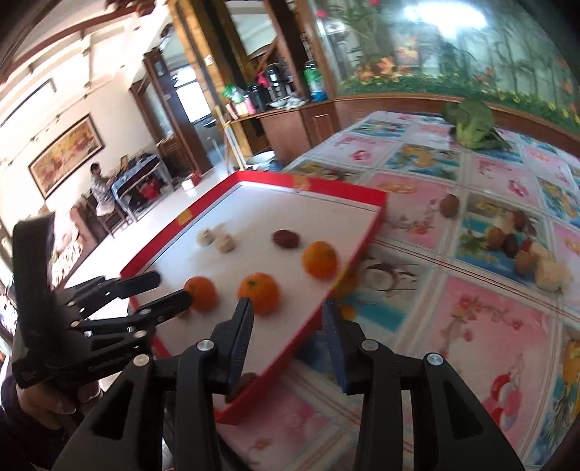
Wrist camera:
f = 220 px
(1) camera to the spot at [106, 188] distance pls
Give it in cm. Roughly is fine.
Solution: 251 cm
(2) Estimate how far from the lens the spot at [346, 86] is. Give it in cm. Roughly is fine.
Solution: 114 cm
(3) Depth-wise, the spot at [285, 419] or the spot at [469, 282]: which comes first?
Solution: The spot at [285, 419]
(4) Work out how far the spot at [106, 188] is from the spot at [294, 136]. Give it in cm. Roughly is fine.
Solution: 302 cm
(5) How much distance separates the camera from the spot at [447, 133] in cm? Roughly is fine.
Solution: 36 cm
